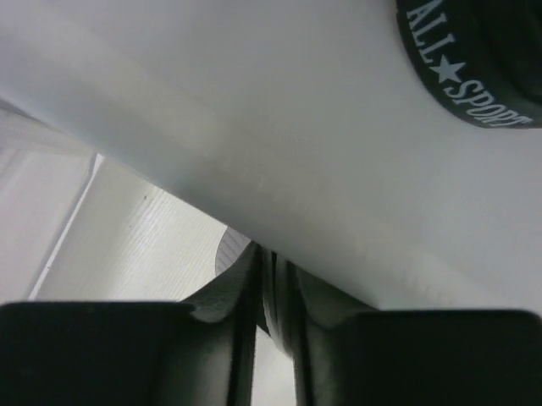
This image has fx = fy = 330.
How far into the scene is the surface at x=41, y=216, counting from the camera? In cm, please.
About 32.4 centimetres from the camera.
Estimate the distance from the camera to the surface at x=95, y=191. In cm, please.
Maybe 33.6 centimetres.
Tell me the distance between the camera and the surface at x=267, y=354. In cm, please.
Approximately 40.1 centimetres.
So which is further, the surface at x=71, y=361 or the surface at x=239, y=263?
The surface at x=239, y=263, I'd say.
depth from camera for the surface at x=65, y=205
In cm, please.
That's 32.9 centimetres.
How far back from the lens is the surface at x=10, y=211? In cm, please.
Looks like 31.6 centimetres.
